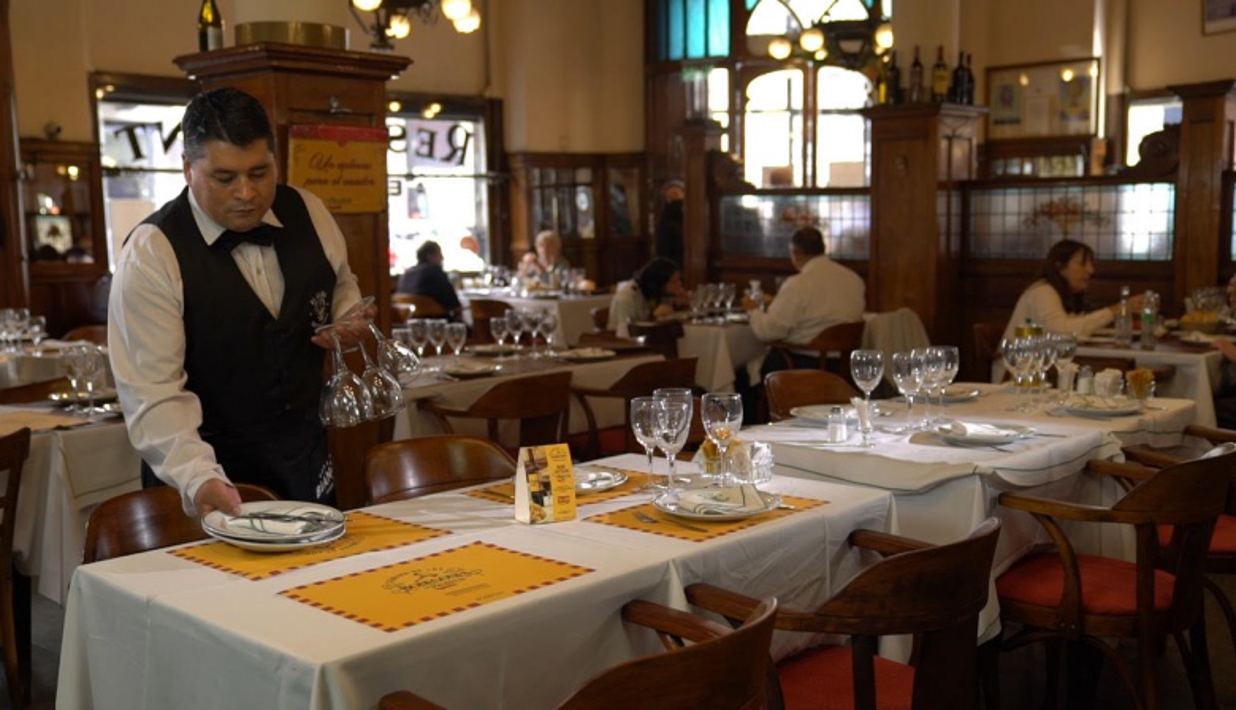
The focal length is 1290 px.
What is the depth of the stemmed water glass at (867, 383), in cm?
376.6
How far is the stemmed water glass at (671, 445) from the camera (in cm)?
278.1
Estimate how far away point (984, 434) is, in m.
3.52
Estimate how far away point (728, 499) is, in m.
2.73
